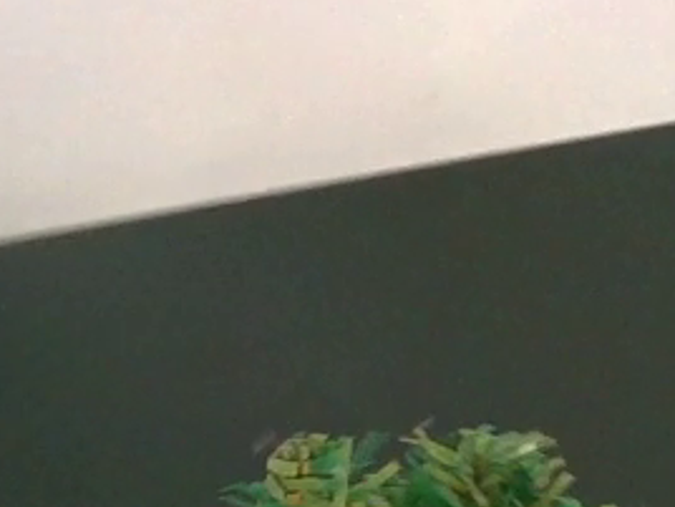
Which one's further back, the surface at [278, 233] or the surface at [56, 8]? surface at [278, 233]
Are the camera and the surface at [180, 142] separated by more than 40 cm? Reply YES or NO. YES
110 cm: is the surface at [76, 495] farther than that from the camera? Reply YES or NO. NO
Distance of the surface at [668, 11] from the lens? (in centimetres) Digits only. 57.4
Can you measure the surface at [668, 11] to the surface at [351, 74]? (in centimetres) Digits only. 17.8
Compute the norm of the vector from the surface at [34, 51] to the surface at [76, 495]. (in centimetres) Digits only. 24.2
